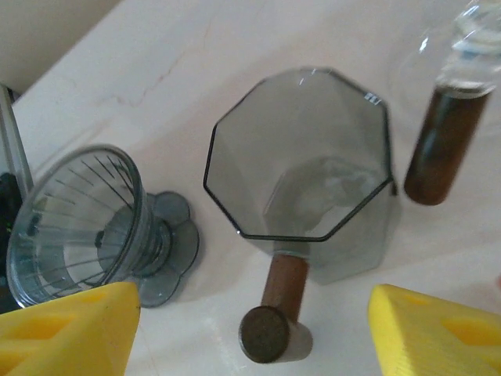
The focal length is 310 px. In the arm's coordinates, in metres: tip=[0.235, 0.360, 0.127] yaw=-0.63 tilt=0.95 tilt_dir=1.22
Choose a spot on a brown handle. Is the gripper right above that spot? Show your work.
Brown handle: at (442, 149)
Going straight down, the gripper lands at: (281, 304)
Gap right in the picture ≈ 0.072 m
Gap up in the picture ≈ 0.064 m
Picture right, in the arm's axes = (cos(yaw), sin(yaw)) = (cos(-0.63), sin(-0.63)) = (0.808, -0.589)
Picture up, in the arm's axes = (-sin(yaw), cos(yaw)) = (0.589, 0.808)
Move = gap right * picture right + gap up * picture up = 0.072 * (0.808, -0.589) + 0.064 * (0.589, 0.808) = (0.096, 0.009) m
Goal = tip + move = (0.235, 0.360) + (0.096, 0.009) = (0.331, 0.369) m
Length of the move = sqrt(0.096^2 + 0.009^2) = 0.096 m
Lined up (within 0.02 m)? 0.096 >= 0.02, so no
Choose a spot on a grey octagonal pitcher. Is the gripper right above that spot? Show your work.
Grey octagonal pitcher: at (301, 157)
Going straight down, the gripper lands at: (281, 304)
Gap right in the picture ≈ 0.000 m
Gap up in the picture ≈ 0.104 m
Picture right, in the arm's axes = (cos(yaw), sin(yaw)) = (cos(-0.63), sin(-0.63)) = (0.808, -0.589)
Picture up, in the arm's axes = (-sin(yaw), cos(yaw)) = (0.589, 0.808)
Move = gap right * picture right + gap up * picture up = 0.000 * (0.808, -0.589) + 0.104 * (0.589, 0.808) = (0.061, 0.084) m
Goal = tip + move = (0.235, 0.360) + (0.061, 0.084) = (0.296, 0.444) m
Length of the move = sqrt(0.061^2 + 0.084^2) = 0.104 m
Lined up (within 0.02 m)? 0.104 >= 0.02, so no
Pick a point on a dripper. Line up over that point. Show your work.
Dripper: at (78, 223)
Going straight down, the gripper lands at: (281, 304)
Gap right in the picture ≈ -0.164 m
Gap up in the picture ≈ 0.062 m
Picture right, in the arm's axes = (cos(yaw), sin(yaw)) = (cos(-0.63), sin(-0.63)) = (0.808, -0.589)
Picture up, in the arm's axes = (-sin(yaw), cos(yaw)) = (0.589, 0.808)
Move = gap right * picture right + gap up * picture up = -0.164 * (0.808, -0.589) + 0.062 * (0.589, 0.808) = (-0.096, 0.147) m
Goal = tip + move = (0.235, 0.360) + (-0.096, 0.147) = (0.139, 0.507) m
Length of the move = sqrt((-0.096)^2 + 0.147^2) = 0.176 m
Lined up already (within 0.02 m)? 0.176 >= 0.02, so no
